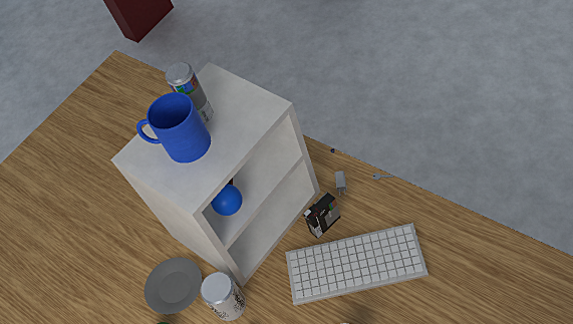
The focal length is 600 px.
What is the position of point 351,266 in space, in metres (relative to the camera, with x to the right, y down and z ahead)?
(0.145, 0.232, 1.327)

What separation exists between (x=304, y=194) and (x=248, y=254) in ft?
0.66

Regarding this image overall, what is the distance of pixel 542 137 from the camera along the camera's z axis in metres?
2.14

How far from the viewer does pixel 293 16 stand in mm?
2781

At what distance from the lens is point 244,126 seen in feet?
3.91

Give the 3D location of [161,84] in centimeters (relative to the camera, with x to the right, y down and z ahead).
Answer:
(-37.5, -23.1, 180.6)

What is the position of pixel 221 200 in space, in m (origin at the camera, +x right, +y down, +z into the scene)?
(-0.133, 0.078, 1.227)

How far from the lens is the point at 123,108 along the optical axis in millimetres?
1781

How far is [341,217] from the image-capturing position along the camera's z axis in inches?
55.95

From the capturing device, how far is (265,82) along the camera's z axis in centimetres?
258.3

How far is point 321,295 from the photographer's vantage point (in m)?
1.31

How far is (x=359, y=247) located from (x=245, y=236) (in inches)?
10.85

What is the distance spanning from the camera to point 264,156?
1344mm

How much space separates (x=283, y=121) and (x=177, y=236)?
405 mm

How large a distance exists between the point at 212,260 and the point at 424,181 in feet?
3.41

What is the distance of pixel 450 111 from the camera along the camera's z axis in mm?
2291
